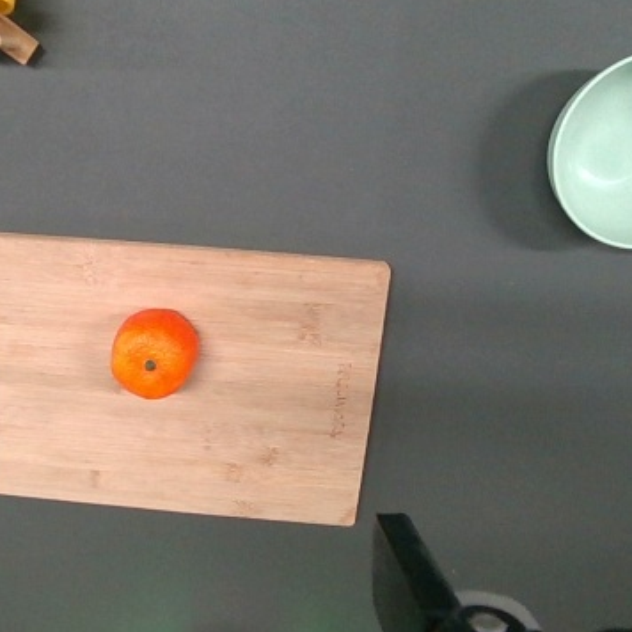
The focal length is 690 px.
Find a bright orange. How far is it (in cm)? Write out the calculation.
Pixel: (155, 347)
Edge pixels: (155, 309), (155, 398)
Size in the image = 398 - 309 = 89 px
Real size ≈ 7.0 cm
Distance from the camera = focal length * real size / size in the image = 690 * 7.0 / 89 = 54.3 cm
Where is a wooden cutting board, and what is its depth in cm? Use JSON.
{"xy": [261, 435], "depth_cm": 58.8}
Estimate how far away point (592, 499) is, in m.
0.598
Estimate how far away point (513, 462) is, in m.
0.593
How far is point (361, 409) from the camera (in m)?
0.574
